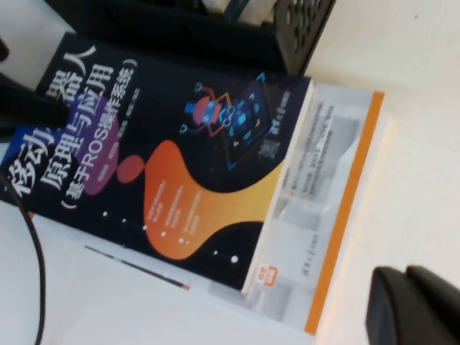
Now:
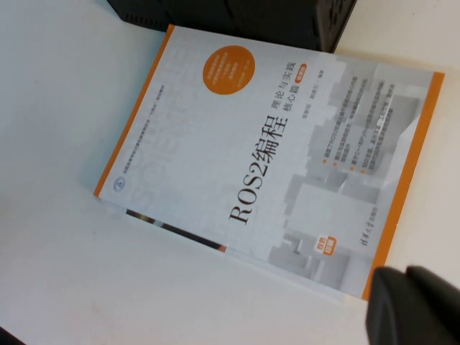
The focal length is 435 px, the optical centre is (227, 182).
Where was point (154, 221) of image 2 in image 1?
[113, 257]
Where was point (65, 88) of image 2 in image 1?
hidden
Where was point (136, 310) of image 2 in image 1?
out of view
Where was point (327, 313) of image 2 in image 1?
out of view
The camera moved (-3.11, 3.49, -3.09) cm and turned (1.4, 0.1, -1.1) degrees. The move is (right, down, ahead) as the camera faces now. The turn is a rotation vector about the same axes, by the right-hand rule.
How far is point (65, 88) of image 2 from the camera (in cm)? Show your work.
Same point in image 1: hidden, so can't triangulate
Estimated depth ≈ 50.5 cm
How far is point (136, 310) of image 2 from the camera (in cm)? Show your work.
Same point in image 1: out of view, so can't triangulate
Estimated depth ≈ 39.8 cm
